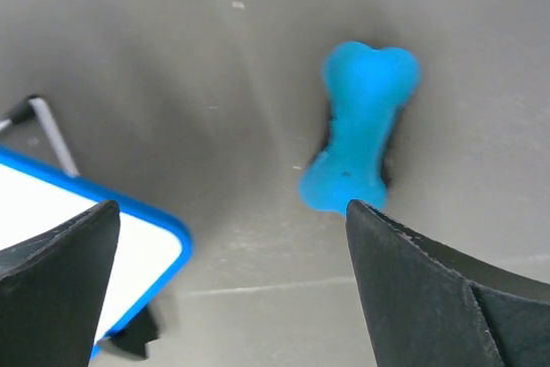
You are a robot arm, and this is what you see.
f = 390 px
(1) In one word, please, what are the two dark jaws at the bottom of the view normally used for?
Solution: Grasping
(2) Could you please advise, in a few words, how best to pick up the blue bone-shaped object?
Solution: Gently, by its narrow middle.
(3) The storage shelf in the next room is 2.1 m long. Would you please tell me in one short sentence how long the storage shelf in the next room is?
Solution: The storage shelf is 2.1 m long.
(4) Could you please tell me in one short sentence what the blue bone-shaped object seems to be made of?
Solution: It seems to be made of rubber or plastic.
(5) What distance is the small blue bone-shaped eraser seen at (358, 127) from the robot's fingertips?
Solution: 6.0 centimetres
